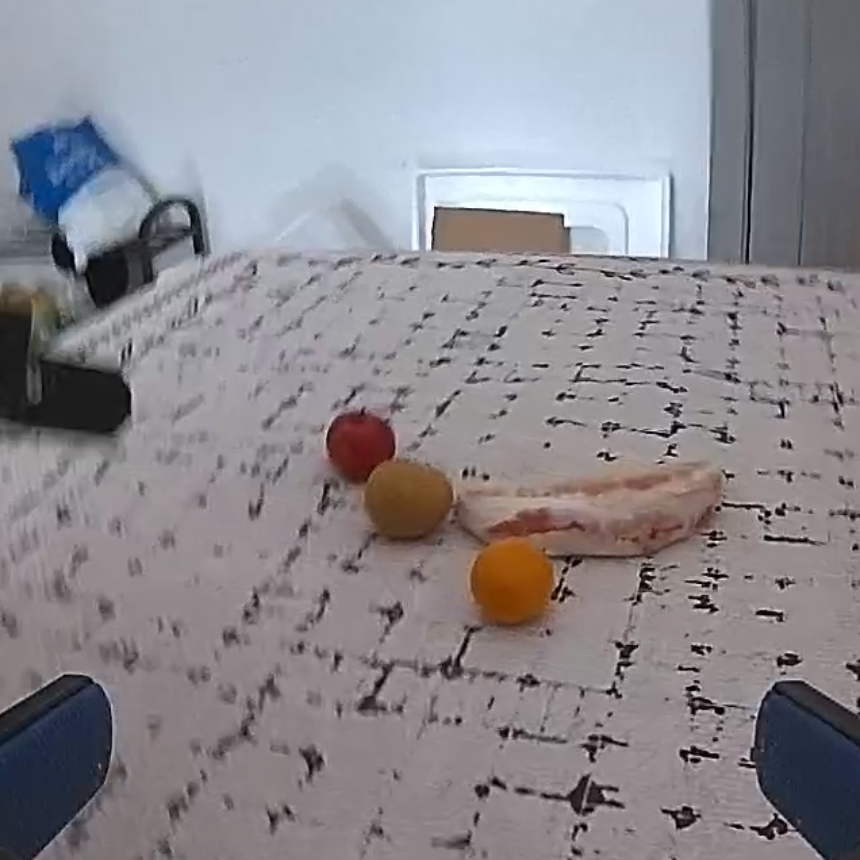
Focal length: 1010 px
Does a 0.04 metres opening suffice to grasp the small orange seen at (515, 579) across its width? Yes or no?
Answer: yes
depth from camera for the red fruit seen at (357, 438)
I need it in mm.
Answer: 343 millimetres
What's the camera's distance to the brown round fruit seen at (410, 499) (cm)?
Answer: 31.6 centimetres
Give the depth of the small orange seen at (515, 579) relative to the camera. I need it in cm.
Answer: 27.3 centimetres
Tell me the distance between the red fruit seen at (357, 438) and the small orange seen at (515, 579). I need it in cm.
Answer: 9.3 centimetres
